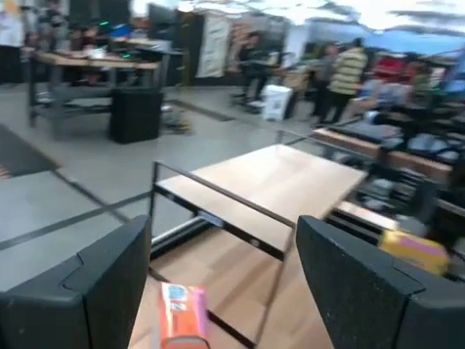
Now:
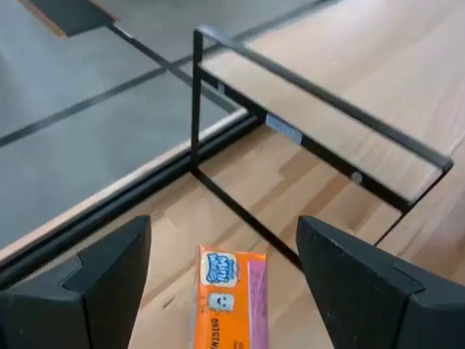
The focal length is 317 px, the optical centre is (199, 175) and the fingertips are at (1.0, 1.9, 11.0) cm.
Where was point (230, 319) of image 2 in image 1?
[185, 315]
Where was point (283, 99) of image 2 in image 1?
[212, 201]
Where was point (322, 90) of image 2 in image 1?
[236, 195]
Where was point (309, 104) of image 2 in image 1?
[227, 203]
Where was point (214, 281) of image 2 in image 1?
[173, 297]
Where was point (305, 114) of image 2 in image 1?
[225, 210]
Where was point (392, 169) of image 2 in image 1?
[274, 238]
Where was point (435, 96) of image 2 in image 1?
[299, 202]
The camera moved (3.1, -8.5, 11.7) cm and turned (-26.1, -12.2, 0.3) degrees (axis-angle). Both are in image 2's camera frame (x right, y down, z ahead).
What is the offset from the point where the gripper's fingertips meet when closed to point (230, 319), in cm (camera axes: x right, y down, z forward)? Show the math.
Same point in image 1: (185, 315)
Lens distortion: small
Corrected for the turn = (185, 315) rotated by (26.1, 12.2, -0.3) degrees = (253, 163)
Disparity in y = 163 − 319 = -156 px
Pixels from centre = 163 − 175 = -12 px
Depth = (focal length × move down − pixels from centre × move ahead) ÷ disparity = (317 × (-8.5) − (-12) × 11.7) ÷ (-156) = (-2694.5 − (-140.4)) ÷ (-156) = -2554.1 ÷ (-156) = 16.4 cm
Right of the camera = (x − centre x) × depth ÷ focal length = (230 − 199) × 16.4 ÷ 317 = 1.6 cm
Down from the camera = (y − centre y) × depth ÷ focal length = (319 − 175) × 16.4 ÷ 317 = 7.4 cm
From the fingertips = (right, down, depth) − fingertips = (1.6, 7.4, 16.4) − (1.0, 1.9, 11.0) = (0.6, 5.5, 5.4) cm
If I closed now, would that point be between the fingertips? no
